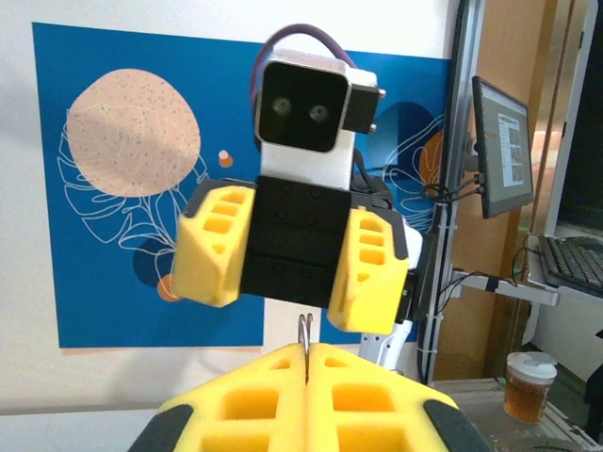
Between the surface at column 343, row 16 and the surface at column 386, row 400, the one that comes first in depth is the surface at column 386, row 400.
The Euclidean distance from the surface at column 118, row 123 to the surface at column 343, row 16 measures 46.5 cm.
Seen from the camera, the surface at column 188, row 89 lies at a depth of 68.1 cm.
